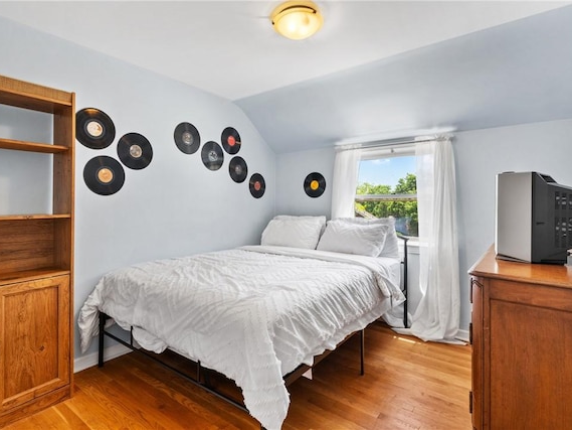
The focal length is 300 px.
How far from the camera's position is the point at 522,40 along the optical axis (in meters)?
2.01

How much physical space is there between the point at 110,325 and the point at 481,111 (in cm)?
350

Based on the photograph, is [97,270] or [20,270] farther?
[97,270]

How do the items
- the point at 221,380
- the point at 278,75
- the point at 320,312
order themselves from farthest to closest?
the point at 278,75, the point at 221,380, the point at 320,312

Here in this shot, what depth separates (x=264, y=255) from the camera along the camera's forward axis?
291 cm

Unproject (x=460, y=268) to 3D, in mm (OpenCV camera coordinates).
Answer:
(1648, 505, 2939)

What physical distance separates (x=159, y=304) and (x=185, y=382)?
27.2 inches

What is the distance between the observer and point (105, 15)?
1855 millimetres

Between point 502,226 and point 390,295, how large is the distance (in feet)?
3.71

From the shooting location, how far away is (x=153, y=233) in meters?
2.70

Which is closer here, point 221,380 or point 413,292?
point 221,380

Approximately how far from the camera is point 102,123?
91.7 inches

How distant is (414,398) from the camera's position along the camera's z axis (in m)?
1.96

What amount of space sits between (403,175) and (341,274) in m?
1.79

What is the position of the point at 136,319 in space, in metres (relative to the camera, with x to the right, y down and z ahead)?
(-0.96, 0.67, 1.91)

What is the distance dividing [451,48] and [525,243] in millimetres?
1523

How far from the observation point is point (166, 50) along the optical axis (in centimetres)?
228

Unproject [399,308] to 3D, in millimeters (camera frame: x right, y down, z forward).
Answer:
(1157, 958, 3159)

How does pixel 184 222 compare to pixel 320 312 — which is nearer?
pixel 320 312

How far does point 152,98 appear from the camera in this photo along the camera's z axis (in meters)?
2.67

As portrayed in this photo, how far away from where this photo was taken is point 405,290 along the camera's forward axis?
3.13 meters

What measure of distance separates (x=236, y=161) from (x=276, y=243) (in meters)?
1.06

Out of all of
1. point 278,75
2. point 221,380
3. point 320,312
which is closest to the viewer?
point 320,312
